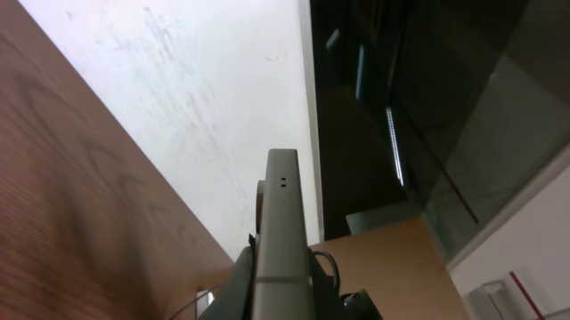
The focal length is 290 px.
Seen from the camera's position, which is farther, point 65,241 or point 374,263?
point 374,263

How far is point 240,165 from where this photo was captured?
0.708 m

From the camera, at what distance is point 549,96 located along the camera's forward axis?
41.19 inches

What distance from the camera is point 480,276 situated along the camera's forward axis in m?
2.344

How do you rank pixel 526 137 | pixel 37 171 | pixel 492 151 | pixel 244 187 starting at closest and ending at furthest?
pixel 37 171 < pixel 244 187 < pixel 526 137 < pixel 492 151

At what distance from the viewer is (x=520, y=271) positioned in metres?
2.203

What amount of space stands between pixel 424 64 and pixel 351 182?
937mm

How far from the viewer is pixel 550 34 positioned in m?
0.984

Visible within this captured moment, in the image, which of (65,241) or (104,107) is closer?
(65,241)

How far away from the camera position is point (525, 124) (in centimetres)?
116.7

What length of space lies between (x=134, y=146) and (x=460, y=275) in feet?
8.274

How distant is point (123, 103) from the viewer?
0.507 metres

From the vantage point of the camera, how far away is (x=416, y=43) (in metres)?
1.715

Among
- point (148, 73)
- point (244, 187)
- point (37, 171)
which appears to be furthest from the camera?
point (244, 187)

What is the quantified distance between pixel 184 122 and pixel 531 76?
1.263 meters

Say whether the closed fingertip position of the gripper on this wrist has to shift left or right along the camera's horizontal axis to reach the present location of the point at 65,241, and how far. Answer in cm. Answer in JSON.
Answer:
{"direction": "left", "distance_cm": 26.8}

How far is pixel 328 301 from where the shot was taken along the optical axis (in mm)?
65

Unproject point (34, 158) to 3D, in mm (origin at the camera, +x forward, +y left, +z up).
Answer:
(327, 290, 2)

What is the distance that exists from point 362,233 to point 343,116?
2.081 feet

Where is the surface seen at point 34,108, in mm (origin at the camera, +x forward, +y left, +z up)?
(343, 304, 63)

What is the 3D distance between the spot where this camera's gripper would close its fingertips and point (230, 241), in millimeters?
969

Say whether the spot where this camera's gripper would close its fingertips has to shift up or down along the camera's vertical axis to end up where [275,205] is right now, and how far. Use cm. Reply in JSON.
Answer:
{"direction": "up", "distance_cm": 1.9}

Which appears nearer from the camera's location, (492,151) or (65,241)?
(65,241)

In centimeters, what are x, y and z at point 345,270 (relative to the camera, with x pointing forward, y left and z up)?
(106.2, -21.2, -40.7)

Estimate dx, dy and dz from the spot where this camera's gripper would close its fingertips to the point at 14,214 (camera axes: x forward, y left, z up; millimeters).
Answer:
(195, 276, -21)

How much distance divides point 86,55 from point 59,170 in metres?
0.185

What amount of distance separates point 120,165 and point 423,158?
195.4 cm
